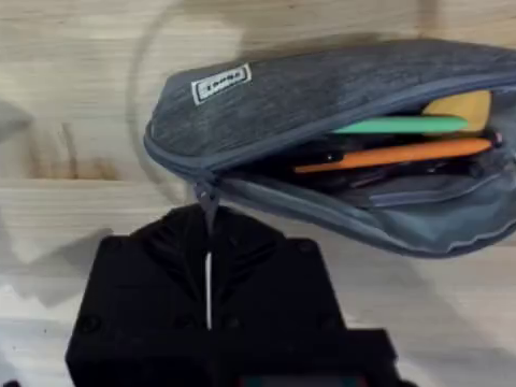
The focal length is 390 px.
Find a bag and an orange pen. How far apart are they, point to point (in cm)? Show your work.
Bag: pixel (245, 114), depth ~ 21.9 cm
Orange pen: pixel (462, 146), depth ~ 23.3 cm
Gap in the image plane ~ 13.1 cm
Depth gap = 23.3 - 21.9 = 1.4 cm
Total distance = sqrt(gap in the image plane**2 + depth gap**2) = sqrt(13.1**2 + 1.4**2) = 13.2 cm
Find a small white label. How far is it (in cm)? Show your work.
Location: (209, 86)
Edge pixels: (192, 94), (250, 68)
Size in the image = sqrt((250 - 192)**2 + (94 - 68)**2) = 64 px
Physical size ~ 3.7 cm
Distance from the camera = focal length * physical size / size in the image = 390 * 3.7 / 64 = 22.5 cm
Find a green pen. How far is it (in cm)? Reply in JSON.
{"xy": [424, 124], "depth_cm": 23.4}
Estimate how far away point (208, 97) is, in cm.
23.0
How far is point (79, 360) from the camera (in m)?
0.099
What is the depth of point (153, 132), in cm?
23.3
